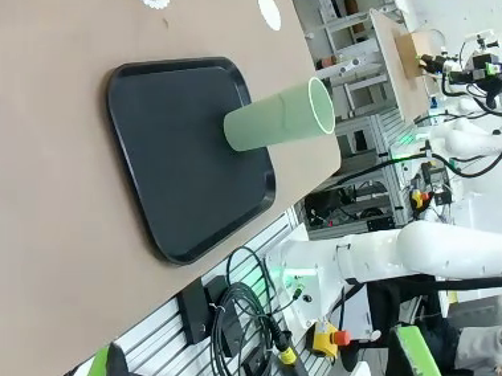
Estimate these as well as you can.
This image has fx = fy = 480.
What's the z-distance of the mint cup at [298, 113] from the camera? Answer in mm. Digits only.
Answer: 677
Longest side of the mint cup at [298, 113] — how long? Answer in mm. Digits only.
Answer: 172
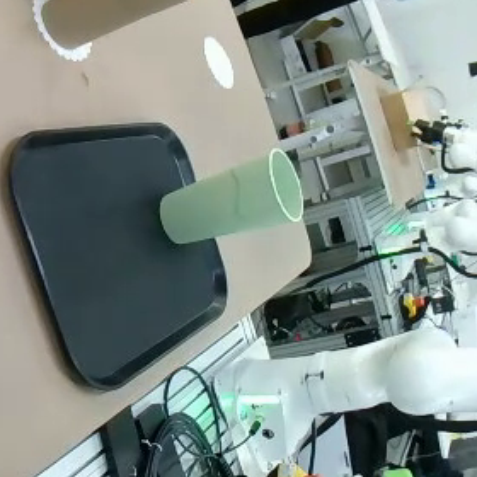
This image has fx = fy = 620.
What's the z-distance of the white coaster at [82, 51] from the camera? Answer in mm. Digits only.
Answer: 682
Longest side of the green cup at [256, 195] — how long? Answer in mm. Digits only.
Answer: 172
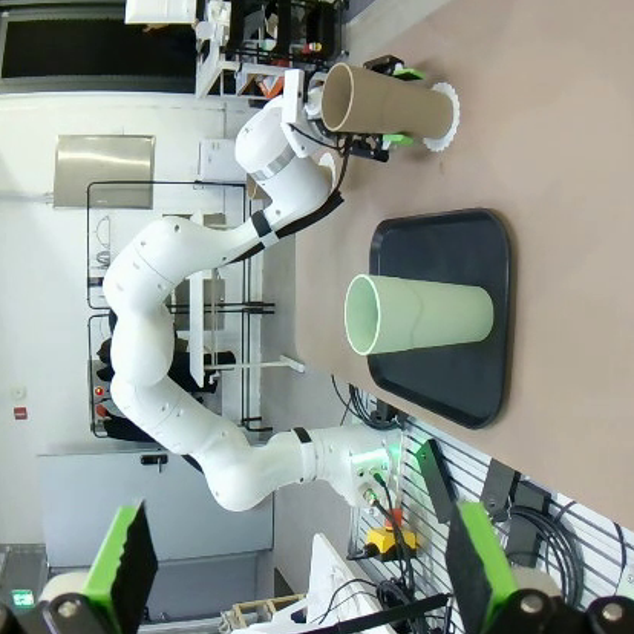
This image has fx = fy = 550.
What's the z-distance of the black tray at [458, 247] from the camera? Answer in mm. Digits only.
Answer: 660
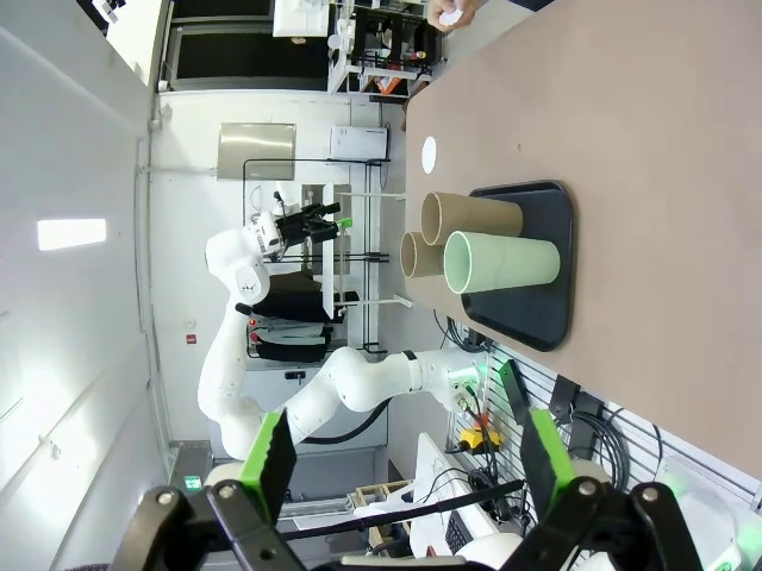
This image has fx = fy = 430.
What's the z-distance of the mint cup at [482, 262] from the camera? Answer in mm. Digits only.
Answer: 550
